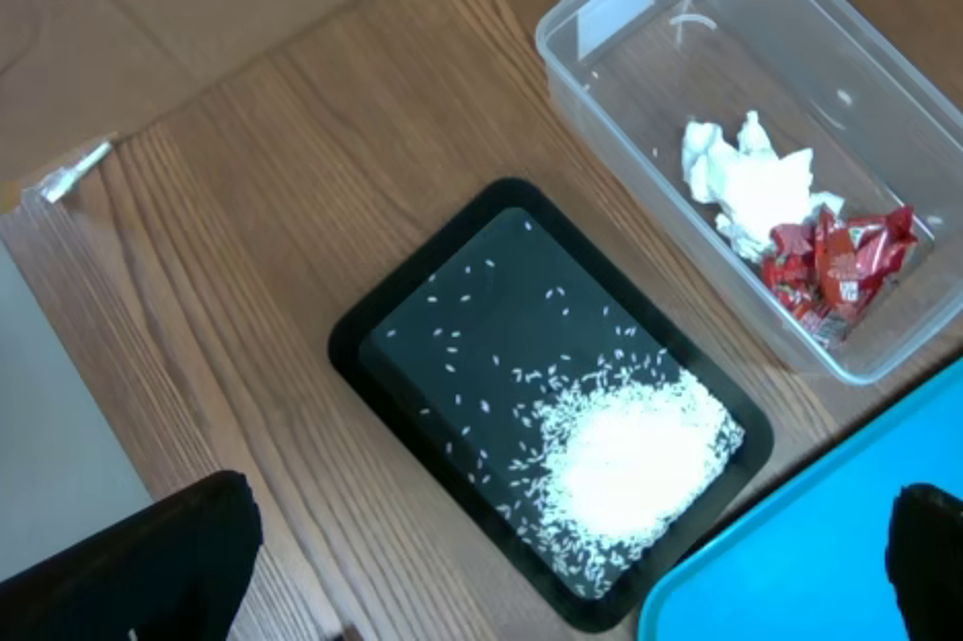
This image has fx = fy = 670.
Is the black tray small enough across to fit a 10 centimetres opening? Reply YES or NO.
NO
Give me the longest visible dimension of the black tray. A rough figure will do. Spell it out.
Twenty-nine centimetres
